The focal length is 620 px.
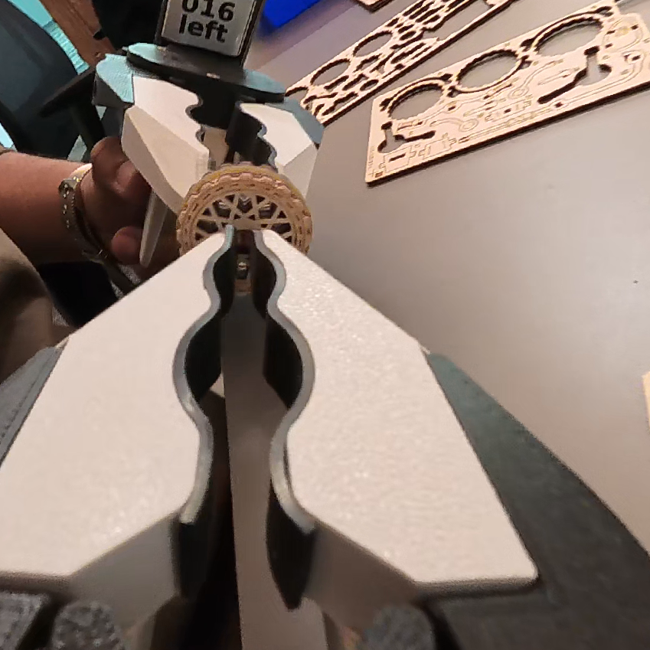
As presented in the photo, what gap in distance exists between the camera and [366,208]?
0.321m

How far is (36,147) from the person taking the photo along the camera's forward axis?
1213 mm

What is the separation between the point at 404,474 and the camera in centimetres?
7.8

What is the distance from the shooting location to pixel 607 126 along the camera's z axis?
27.7cm

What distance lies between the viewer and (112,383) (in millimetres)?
86

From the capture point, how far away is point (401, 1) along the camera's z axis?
1.602ft

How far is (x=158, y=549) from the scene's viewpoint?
0.224 ft

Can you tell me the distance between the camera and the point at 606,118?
28.1 centimetres

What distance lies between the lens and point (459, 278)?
257 mm

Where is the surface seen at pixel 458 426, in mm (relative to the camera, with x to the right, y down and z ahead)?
(17, 13, 86)
